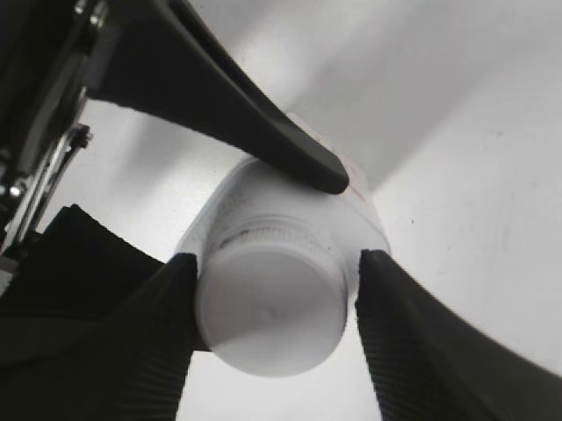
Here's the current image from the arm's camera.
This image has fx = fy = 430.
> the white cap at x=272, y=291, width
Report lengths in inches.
1.5 inches
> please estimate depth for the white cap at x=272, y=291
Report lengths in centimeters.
10.5 centimeters
